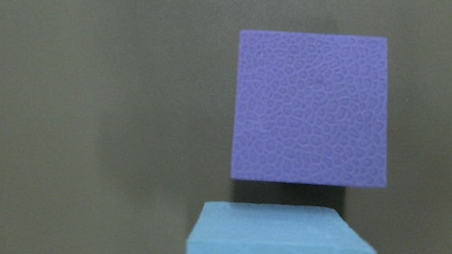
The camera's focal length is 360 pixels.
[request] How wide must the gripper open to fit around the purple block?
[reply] approximately 6.0 cm
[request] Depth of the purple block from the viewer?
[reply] approximately 14.5 cm
